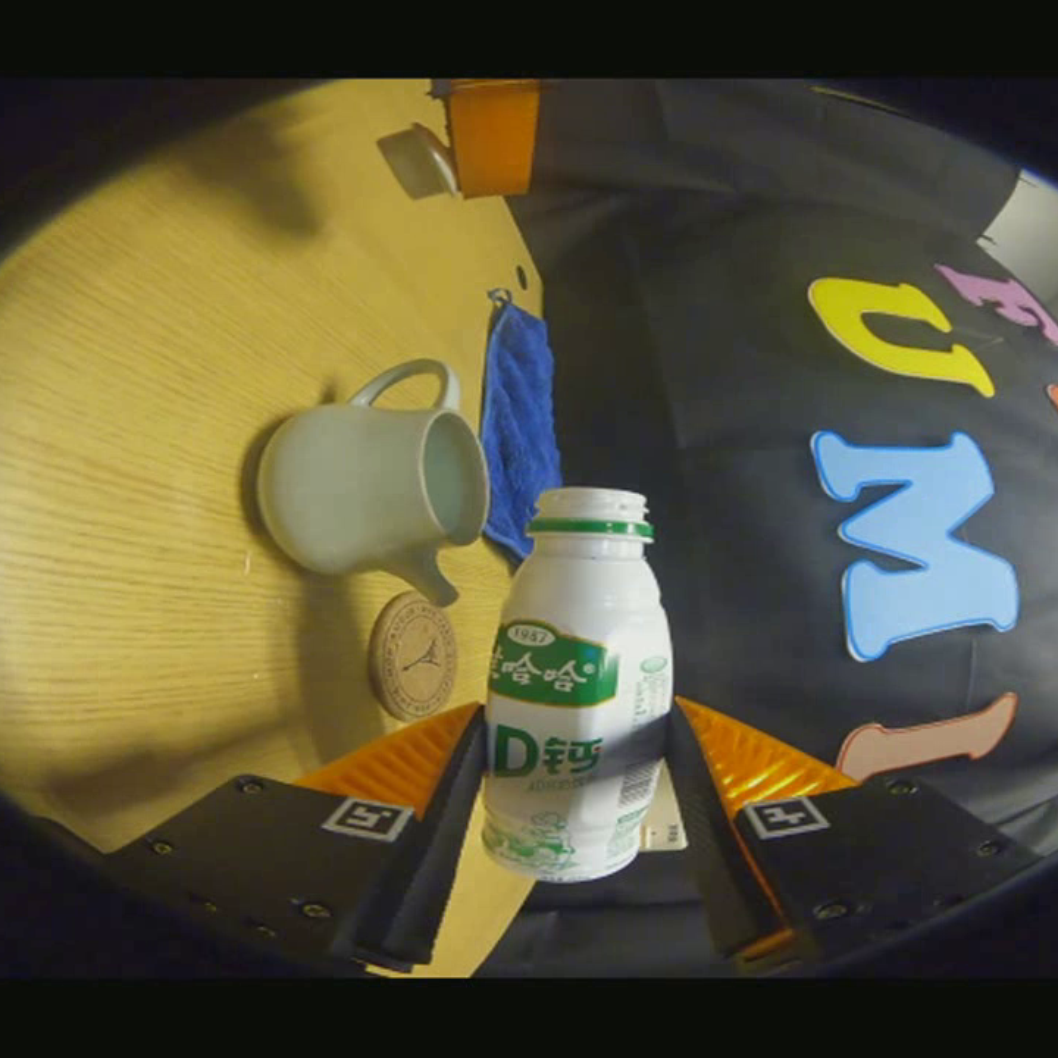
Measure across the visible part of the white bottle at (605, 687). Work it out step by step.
True size: about 5.0 cm
Opposite edges: (490, 675), (670, 695)
Size in pixels = sqrt((670 - 490)^2 + (695 - 675)^2) = 181 px
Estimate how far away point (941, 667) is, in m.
0.438
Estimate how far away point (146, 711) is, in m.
0.097
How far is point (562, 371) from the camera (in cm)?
71.1
